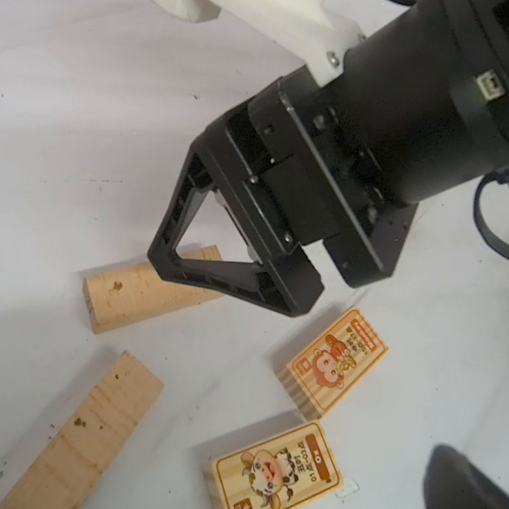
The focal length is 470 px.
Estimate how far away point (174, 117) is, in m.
0.324
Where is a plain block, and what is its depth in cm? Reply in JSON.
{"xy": [149, 293], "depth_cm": 23.8}
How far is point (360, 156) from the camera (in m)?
0.154
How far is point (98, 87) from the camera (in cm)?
31.8
